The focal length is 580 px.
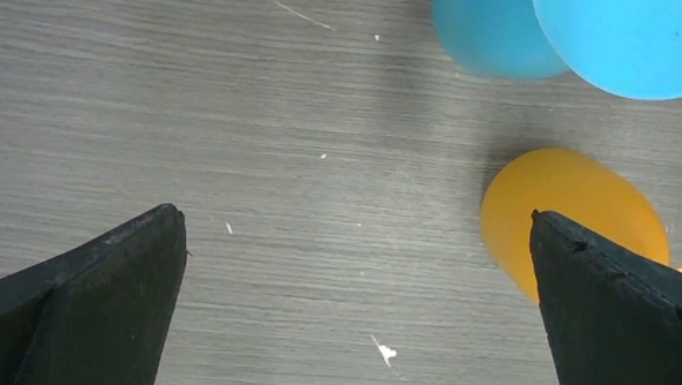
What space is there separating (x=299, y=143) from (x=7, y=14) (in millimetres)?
173

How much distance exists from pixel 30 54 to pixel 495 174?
268mm

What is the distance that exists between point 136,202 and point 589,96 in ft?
0.869

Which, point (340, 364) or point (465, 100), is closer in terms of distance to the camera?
point (465, 100)

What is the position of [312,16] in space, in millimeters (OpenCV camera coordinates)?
(-16, -96, 312)

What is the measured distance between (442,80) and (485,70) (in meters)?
0.041

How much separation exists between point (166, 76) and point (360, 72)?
0.351ft

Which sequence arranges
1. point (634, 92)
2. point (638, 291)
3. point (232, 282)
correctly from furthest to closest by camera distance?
point (232, 282), point (634, 92), point (638, 291)

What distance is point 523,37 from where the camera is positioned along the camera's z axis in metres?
0.228

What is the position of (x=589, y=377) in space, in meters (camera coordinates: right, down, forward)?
(0.047, 0.035, 0.111)

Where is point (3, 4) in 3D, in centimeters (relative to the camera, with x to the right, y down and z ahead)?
(-18.2, -10.2, 31.3)

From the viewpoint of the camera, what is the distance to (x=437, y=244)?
0.343 meters

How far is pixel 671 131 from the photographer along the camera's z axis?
32.5 centimetres

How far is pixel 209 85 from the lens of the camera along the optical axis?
322mm

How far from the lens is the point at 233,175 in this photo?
334 millimetres

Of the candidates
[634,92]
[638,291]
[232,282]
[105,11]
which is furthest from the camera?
[232,282]

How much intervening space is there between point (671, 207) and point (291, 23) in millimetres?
245

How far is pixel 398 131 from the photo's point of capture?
1.073 feet

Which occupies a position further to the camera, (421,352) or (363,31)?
(421,352)

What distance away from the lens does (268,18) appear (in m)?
0.313

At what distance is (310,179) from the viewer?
334 mm

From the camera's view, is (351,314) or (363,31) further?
(351,314)

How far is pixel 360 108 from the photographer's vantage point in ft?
1.064
